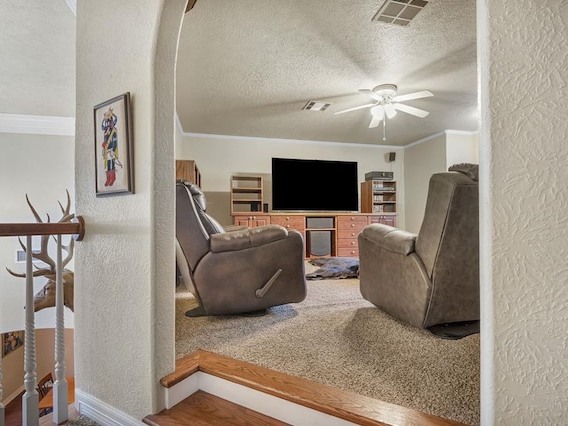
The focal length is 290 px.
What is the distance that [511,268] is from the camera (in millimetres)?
722

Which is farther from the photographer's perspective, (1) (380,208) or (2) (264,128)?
(1) (380,208)

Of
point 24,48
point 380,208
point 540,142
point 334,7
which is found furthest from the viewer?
point 380,208

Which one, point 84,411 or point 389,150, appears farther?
point 389,150

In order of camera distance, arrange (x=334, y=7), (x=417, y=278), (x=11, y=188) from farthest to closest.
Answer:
(x=11, y=188) → (x=334, y=7) → (x=417, y=278)

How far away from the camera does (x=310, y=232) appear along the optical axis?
5247 millimetres

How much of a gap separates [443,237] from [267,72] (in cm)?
236

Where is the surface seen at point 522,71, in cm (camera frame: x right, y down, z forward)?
(59, -35, 71)

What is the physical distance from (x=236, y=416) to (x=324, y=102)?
11.5ft

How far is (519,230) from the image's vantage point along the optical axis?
72 centimetres

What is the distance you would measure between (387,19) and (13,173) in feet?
15.6

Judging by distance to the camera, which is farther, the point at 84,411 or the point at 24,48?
the point at 24,48

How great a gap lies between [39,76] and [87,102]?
2.30 metres

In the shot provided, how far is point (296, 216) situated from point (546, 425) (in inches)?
178

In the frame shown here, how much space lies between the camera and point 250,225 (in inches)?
198

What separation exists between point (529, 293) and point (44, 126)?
5.21 m

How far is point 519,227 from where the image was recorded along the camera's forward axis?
2.35 feet

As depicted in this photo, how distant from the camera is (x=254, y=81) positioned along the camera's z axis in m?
3.20

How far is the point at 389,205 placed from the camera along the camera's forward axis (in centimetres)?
593

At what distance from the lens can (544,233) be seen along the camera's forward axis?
0.70m

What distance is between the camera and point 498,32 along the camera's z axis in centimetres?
74

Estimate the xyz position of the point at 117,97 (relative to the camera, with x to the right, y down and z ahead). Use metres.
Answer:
(-0.70, -0.48, 1.25)

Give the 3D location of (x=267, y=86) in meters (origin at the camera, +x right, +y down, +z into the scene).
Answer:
(-0.18, -1.43, 3.33)
